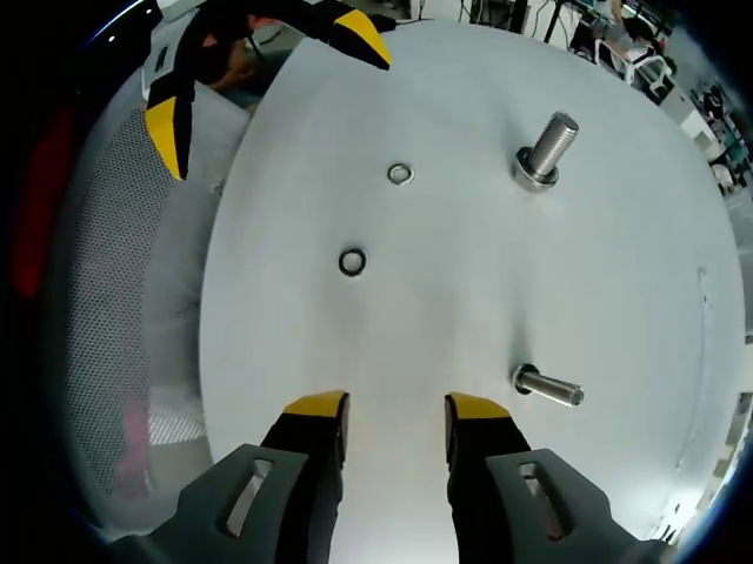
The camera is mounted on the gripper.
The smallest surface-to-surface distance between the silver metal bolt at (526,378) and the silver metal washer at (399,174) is 14.3 centimeters.
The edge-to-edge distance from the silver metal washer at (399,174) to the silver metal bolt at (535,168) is 7.2 centimeters.
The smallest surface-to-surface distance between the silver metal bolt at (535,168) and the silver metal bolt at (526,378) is 11.9 centimeters.
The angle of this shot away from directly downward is 14°.
